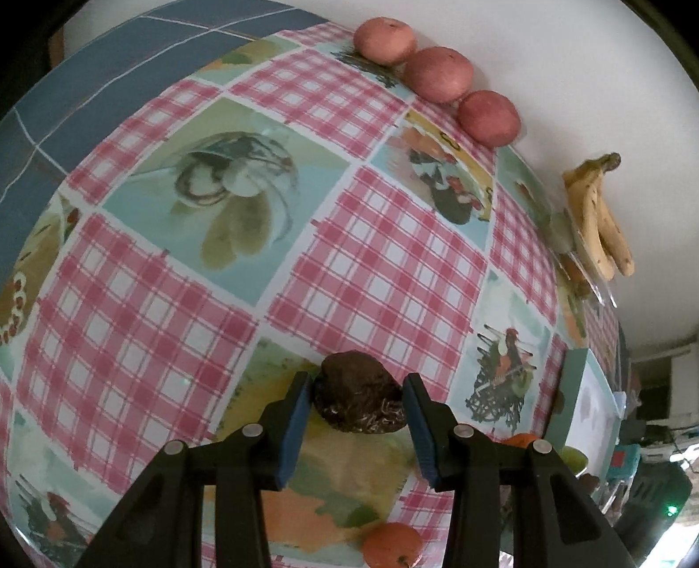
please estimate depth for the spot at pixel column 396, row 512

4.7 inches

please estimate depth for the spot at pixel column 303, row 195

6.0 inches

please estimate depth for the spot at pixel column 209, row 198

5.1 inches

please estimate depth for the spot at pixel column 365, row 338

5.7 inches

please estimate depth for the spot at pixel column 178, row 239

4.6 inches

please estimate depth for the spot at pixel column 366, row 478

4.8 inches

